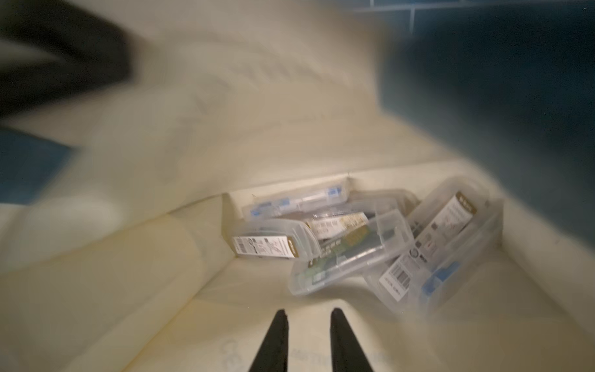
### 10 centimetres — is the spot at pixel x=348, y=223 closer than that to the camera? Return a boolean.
false

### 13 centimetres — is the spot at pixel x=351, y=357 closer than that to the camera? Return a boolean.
true

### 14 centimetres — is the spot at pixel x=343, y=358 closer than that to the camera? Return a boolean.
true

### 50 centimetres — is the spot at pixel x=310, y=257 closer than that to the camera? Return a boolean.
true

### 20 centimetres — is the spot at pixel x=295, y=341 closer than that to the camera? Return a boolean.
true

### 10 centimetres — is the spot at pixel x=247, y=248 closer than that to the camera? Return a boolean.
false

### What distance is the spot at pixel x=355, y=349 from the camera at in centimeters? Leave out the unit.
6.9

